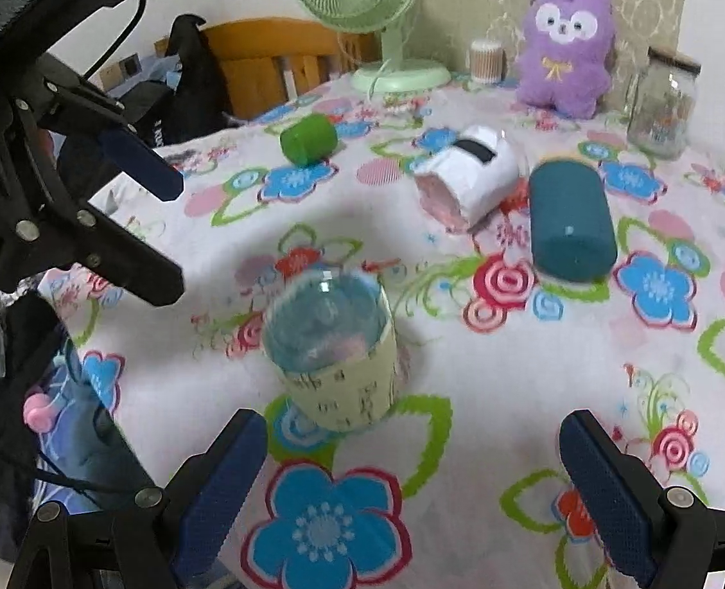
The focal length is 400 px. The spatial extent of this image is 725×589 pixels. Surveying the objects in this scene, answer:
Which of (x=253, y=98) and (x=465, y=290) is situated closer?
(x=465, y=290)

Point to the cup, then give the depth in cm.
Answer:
(330, 347), 17.7 cm

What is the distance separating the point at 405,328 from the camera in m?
0.262

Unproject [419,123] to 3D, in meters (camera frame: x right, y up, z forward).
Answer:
(0.070, 0.227, 0.484)

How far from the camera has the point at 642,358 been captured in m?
0.212

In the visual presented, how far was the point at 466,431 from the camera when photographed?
20.7cm

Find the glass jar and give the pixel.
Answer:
(662, 109)

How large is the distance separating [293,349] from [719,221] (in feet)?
1.451

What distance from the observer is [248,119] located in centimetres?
108.5

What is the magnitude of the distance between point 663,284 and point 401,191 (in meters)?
0.254

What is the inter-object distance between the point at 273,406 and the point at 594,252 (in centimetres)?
23.6

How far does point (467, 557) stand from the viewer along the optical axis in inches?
6.25

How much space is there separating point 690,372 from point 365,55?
77.7 cm

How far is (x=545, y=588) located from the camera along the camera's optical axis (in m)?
0.138

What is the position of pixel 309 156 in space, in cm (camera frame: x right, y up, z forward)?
(-6.1, 15.2, 41.8)

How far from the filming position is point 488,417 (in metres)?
0.209

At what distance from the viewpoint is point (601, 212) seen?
0.798 feet

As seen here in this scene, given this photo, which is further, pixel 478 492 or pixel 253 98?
pixel 253 98

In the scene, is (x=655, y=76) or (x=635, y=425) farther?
(x=655, y=76)

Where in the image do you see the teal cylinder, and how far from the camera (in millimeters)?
(569, 225), 239 millimeters
